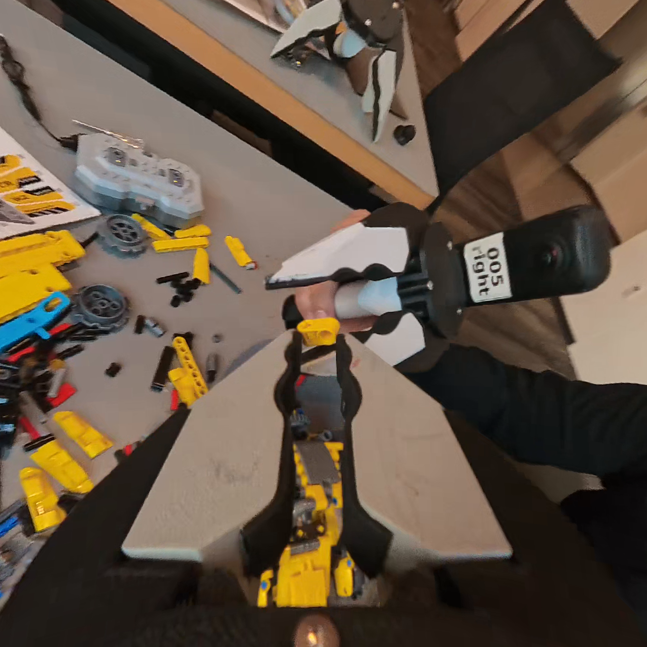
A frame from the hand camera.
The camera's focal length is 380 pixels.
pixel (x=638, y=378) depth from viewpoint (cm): 230.6
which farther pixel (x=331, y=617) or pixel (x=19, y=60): pixel (x=19, y=60)
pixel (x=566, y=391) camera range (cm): 44.4
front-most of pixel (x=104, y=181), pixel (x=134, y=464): pixel (x=134, y=464)
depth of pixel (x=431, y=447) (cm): 8.2
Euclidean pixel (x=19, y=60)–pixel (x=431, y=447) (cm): 51.6
